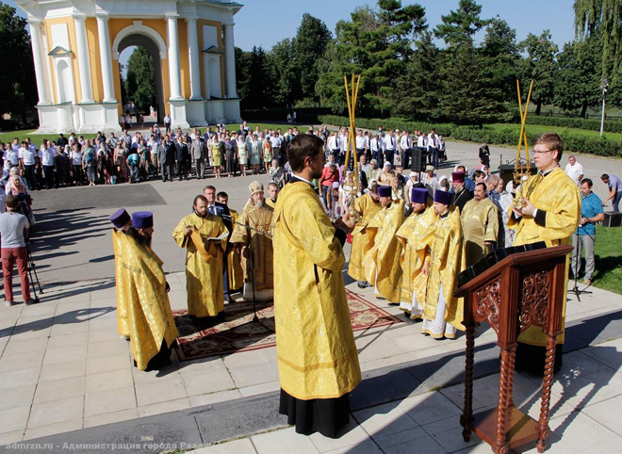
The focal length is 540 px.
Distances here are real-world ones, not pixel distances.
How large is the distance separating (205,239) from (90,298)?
2.74m

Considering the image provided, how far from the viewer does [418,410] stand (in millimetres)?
4930

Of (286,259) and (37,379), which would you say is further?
(37,379)

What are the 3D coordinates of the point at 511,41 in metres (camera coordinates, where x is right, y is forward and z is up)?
(25.25, 68.31, 23.35)

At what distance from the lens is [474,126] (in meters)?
41.0

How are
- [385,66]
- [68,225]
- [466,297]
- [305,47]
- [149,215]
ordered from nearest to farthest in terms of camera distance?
[466,297] < [149,215] < [68,225] < [385,66] < [305,47]

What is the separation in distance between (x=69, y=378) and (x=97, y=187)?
53.1 ft

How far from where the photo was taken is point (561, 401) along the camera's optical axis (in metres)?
5.00

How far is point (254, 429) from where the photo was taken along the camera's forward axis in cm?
464

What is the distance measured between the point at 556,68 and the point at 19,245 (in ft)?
202

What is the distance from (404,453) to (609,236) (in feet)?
33.0

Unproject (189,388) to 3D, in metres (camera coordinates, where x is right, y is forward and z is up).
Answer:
(-1.29, 5.77, -1.72)

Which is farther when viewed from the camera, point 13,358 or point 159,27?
point 159,27

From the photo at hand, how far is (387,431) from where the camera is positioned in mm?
4605

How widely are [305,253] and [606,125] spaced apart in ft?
150

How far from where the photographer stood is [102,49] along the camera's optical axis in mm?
33719

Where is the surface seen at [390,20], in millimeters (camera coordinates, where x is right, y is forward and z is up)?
(7162, 48719, 18604)

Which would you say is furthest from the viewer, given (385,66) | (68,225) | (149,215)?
(385,66)

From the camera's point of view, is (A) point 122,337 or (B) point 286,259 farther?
(A) point 122,337

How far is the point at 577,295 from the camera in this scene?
8281 mm

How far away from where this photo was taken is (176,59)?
35.4 m

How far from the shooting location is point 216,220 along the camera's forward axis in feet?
25.1

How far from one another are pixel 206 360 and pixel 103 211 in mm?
11648
